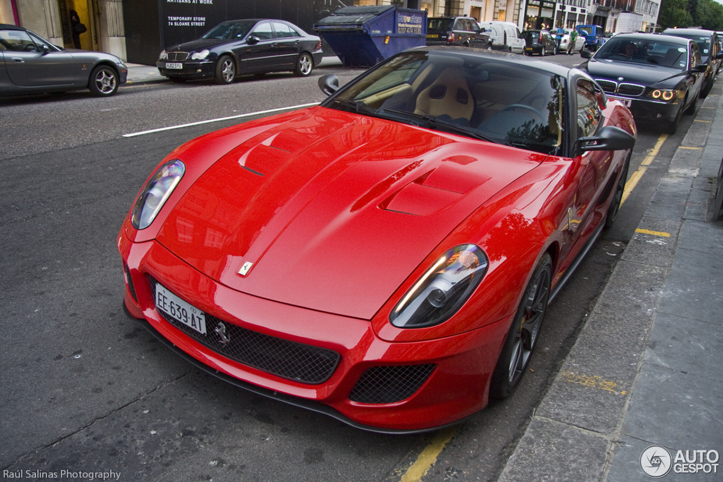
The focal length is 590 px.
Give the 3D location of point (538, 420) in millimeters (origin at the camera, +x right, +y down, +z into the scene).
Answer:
(787, 801, 2629)

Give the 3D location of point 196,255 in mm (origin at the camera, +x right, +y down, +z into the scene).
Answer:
(-695, 62, 2480)

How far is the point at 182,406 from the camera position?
8.27 ft

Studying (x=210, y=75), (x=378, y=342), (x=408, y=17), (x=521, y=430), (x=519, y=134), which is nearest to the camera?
(x=378, y=342)

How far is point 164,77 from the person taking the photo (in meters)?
15.3

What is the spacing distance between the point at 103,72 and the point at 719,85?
20.4 meters

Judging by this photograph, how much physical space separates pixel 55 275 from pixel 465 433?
2.64 metres

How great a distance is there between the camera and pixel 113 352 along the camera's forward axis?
9.37 ft

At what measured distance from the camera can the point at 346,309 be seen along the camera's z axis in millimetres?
2197

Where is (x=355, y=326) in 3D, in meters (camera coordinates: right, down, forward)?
(-0.02, 0.31, 2.16)

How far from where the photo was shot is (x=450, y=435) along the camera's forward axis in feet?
8.29

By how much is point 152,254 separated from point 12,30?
9.54m

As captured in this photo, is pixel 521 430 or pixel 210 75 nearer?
pixel 521 430

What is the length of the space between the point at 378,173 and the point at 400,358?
3.42ft

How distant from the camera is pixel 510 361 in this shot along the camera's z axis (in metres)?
2.57

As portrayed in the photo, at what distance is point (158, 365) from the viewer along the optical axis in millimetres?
2779

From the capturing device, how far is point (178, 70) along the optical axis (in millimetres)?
13492

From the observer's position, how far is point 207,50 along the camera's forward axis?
13523 millimetres

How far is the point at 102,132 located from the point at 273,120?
497 centimetres

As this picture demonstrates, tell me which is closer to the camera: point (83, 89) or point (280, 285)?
point (280, 285)

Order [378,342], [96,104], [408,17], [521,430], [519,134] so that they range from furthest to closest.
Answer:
[408,17], [96,104], [519,134], [521,430], [378,342]

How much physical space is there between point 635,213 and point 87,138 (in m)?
6.36

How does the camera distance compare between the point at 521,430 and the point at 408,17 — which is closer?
the point at 521,430
